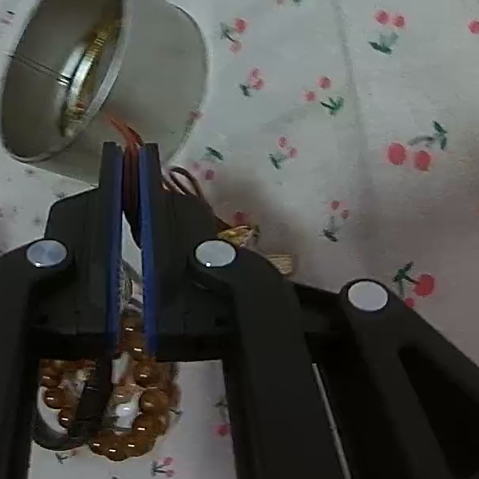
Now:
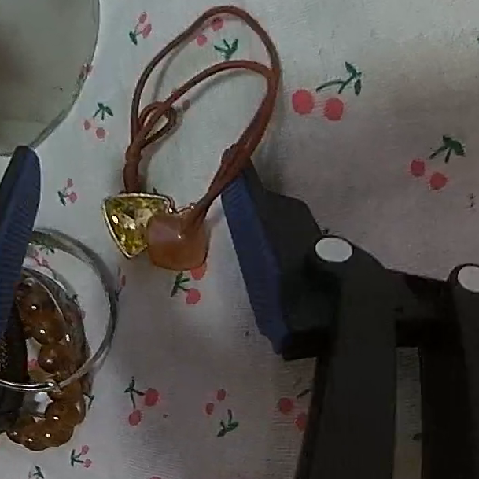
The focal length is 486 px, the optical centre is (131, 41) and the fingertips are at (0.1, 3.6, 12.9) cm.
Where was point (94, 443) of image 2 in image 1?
[179, 454]
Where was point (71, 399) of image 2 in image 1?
[157, 413]
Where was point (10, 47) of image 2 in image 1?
[130, 92]
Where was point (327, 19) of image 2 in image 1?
[421, 83]
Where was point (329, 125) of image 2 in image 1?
[418, 174]
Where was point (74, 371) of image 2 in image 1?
[163, 387]
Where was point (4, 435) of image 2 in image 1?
[85, 446]
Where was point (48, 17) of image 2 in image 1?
[162, 66]
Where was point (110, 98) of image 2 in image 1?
[220, 143]
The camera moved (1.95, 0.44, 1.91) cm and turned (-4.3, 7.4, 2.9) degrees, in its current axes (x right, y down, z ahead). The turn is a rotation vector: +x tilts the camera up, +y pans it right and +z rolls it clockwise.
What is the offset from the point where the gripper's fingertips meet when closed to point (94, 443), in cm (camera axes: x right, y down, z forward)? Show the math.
In image 1: (179, 454)
Lens distortion: too large to triangulate
Depth ≈ 11.7 cm
Right of the camera ≈ -1.2 cm
Down from the camera ≈ 13.1 cm
From the fingertips = (right, down, depth) − fingertips = (-1.2, 13.1, 11.7) − (0.1, 3.6, 12.9) = (-1.3, 9.5, -1.2) cm
Between the fingers? no
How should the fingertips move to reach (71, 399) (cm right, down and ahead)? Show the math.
In image 1: (157, 413)
Lens distortion: too large to triangulate
Depth ≈ 13.0 cm
Right of the camera ≈ -2.0 cm
Down from the camera ≈ 12.1 cm
From the fingertips = (right, down, depth) − fingertips = (-2.0, 12.1, 13.0) − (0.1, 3.6, 12.9) = (-2.1, 8.5, 0.1) cm
Between the fingers? no
